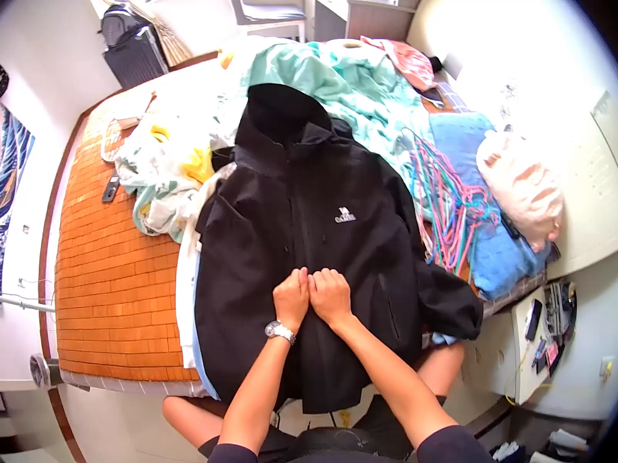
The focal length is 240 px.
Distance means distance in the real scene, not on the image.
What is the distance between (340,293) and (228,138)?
566 millimetres

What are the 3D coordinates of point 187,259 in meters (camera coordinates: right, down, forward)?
(-0.319, 0.073, 0.565)

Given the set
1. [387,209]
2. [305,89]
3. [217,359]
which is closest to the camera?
[217,359]

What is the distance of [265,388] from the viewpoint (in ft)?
1.125

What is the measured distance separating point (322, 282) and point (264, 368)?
22.7cm

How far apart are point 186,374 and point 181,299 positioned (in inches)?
8.13

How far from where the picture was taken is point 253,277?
1.682 ft

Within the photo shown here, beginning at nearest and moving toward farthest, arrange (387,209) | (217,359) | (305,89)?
(217,359) < (387,209) < (305,89)

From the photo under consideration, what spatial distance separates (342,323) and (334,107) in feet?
2.274

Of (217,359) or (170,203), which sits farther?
(170,203)

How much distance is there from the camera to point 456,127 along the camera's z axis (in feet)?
2.366

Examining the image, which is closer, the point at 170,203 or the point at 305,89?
the point at 170,203

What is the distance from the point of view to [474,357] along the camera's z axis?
2.572 feet

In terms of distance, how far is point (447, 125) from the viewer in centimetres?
72.5

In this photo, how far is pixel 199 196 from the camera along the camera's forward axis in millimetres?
607

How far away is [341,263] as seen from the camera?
0.579 m

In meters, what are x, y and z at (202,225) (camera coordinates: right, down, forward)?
(-0.276, -0.016, 0.576)

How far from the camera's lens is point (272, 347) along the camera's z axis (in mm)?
418

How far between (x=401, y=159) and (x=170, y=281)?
0.781 m

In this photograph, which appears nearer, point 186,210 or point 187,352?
point 187,352

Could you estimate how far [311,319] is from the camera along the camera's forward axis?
512 millimetres

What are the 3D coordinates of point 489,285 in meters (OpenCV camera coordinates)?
(0.569, 0.162, 0.574)

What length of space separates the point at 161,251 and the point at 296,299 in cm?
43.5
